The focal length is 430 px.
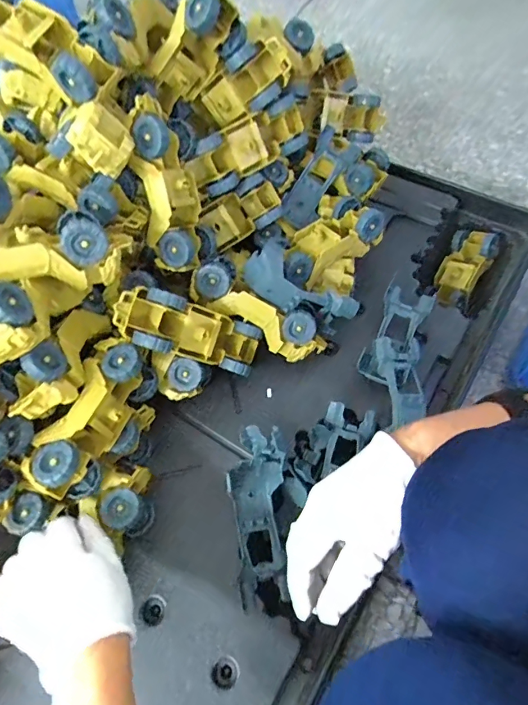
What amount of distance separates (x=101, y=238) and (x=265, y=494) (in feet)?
1.00

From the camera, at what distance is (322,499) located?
0.33m

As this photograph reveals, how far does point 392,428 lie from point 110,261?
0.34 m

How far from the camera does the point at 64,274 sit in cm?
39.4

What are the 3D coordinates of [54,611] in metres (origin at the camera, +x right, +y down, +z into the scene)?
(-0.167, 0.206, 0.343)

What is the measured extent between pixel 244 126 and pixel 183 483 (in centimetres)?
41.4

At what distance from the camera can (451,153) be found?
79.8 cm

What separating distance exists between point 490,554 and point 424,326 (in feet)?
1.11

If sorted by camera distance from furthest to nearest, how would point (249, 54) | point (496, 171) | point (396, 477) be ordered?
1. point (496, 171)
2. point (249, 54)
3. point (396, 477)

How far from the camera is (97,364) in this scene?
447 mm

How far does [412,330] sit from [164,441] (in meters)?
0.33

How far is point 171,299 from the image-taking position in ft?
1.42

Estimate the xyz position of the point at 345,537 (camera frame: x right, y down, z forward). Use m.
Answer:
(0.057, 0.130, 0.302)

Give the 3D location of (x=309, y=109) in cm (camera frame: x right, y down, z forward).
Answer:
(6.1, -32.5, 57.6)

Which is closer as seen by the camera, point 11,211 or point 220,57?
point 11,211

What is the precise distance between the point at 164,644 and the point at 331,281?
0.43m

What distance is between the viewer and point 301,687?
41.2cm

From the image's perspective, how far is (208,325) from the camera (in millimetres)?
475

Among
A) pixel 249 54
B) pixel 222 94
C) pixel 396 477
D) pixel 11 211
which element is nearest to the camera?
pixel 396 477

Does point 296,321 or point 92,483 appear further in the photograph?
point 296,321

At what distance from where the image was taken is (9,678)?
41.1 cm

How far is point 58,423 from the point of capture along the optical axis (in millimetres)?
412

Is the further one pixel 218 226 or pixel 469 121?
pixel 469 121
